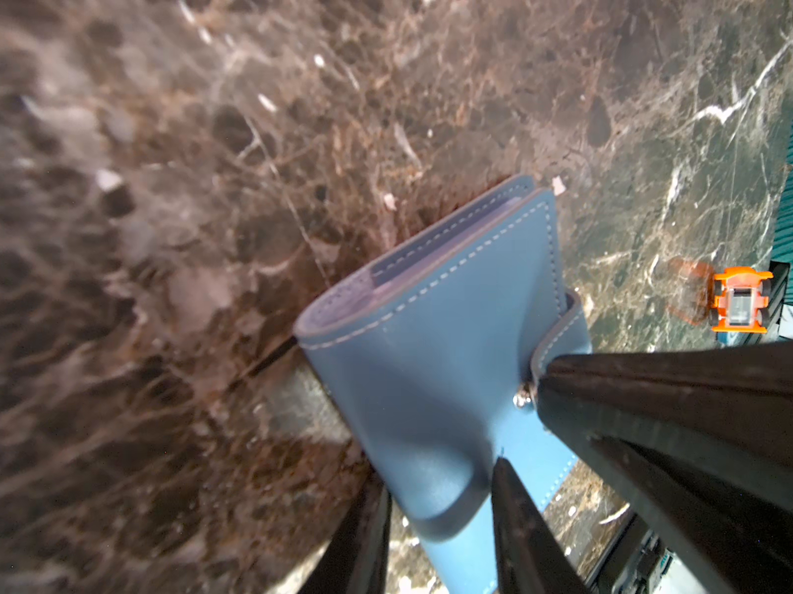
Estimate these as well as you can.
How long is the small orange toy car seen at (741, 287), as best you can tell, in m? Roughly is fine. My estimate is 0.04 metres.
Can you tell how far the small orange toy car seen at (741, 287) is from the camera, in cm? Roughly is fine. Close to 23 centimetres.
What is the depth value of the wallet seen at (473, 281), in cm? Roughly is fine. Approximately 8 centimetres.
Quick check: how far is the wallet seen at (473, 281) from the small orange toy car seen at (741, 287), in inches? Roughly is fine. I'd say 10 inches.
